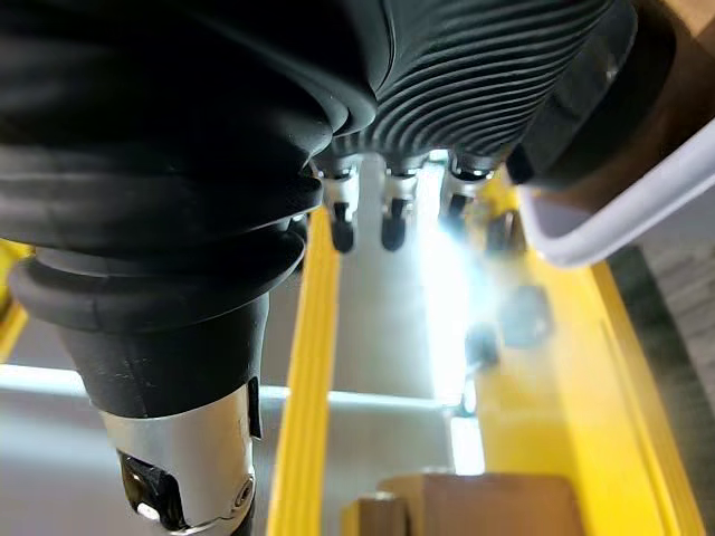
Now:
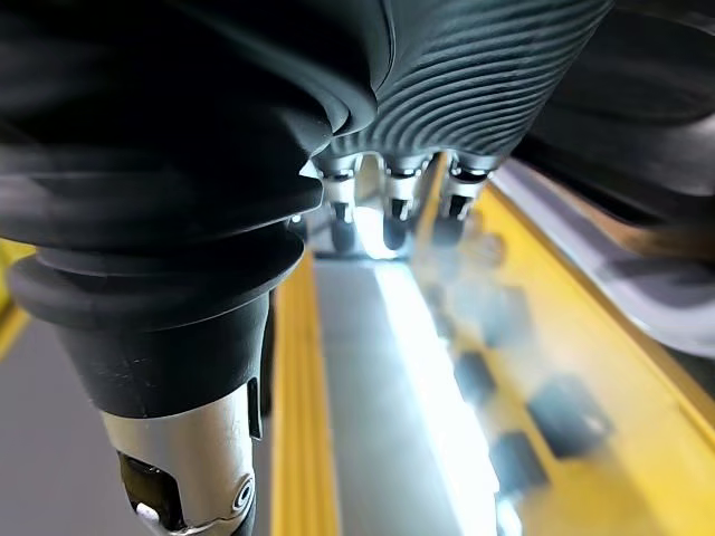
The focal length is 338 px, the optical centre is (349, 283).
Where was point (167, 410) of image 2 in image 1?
on the gripper
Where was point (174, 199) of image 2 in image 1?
on the gripper
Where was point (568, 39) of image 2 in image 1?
on the gripper
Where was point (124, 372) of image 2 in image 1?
on the gripper
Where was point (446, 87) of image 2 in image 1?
on the gripper
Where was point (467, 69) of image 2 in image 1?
on the gripper
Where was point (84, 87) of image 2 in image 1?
on the gripper
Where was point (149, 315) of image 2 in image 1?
on the gripper
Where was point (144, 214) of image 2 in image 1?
on the gripper
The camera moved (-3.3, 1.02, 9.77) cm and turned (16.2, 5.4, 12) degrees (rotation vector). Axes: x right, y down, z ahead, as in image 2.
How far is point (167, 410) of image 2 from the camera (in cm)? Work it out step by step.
Match in image 1: it moves with the camera, so can't triangulate
Depth ≈ 8.0 cm
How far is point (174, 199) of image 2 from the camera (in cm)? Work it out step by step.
Match in image 1: it moves with the camera, so can't triangulate
Depth ≈ 5.3 cm
